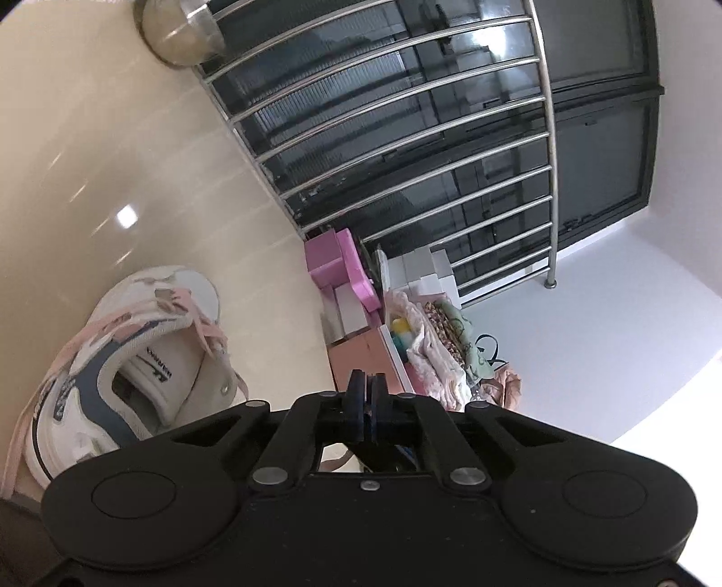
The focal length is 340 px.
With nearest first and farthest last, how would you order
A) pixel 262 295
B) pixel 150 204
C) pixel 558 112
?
pixel 150 204 < pixel 262 295 < pixel 558 112

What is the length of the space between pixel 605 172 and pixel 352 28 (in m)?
1.201

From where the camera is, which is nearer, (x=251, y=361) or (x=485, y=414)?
(x=485, y=414)

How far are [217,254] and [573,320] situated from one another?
4.359ft

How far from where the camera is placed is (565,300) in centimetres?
127.9

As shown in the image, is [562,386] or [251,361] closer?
[251,361]

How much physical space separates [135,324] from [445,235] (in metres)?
1.058

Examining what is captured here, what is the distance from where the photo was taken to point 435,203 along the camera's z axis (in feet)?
3.356

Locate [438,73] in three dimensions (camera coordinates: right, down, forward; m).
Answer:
(0.183, -0.598, 0.744)

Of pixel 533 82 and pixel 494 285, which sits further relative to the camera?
pixel 494 285

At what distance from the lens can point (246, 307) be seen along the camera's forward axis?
456 millimetres

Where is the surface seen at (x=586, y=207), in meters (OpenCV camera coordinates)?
(0.977, -0.403, 1.251)

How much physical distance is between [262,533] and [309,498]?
1.2cm

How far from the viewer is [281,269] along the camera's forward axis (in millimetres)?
683

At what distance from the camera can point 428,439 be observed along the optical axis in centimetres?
7.5

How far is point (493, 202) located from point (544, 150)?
0.262 m

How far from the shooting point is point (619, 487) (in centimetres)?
4.4

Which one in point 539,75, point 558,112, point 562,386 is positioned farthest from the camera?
point 562,386

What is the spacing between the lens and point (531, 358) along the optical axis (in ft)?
3.919

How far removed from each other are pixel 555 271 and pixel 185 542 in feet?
4.872

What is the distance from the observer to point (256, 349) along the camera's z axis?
0.432 m

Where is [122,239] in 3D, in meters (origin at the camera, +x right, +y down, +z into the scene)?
(-0.232, -0.053, 0.247)

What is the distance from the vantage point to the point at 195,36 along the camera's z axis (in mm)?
382
